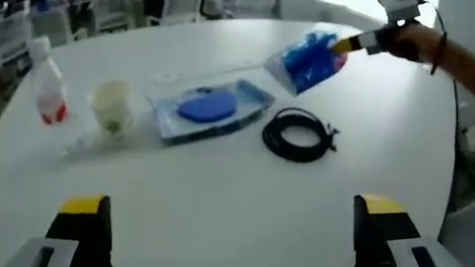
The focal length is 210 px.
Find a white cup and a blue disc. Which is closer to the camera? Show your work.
White cup: at (116, 110), depth ≈ 23.9 cm
Blue disc: at (216, 105), depth ≈ 36.2 cm
Depths: 23.9 < 36.2
Closer: white cup
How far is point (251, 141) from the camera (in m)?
0.311
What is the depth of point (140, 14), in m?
2.496
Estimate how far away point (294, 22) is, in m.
1.279
